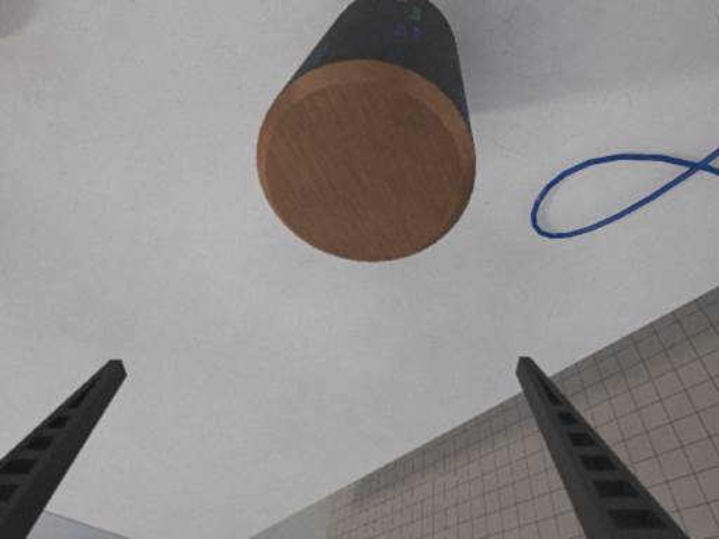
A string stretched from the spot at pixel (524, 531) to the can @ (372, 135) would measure 65.9 centimetres.
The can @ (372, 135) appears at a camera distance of 11.9 centimetres.
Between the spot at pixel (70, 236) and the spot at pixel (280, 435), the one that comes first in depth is the spot at pixel (70, 236).
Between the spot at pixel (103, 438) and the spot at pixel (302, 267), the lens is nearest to the spot at pixel (302, 267).
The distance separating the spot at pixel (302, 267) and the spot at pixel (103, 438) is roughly 41.3 centimetres.
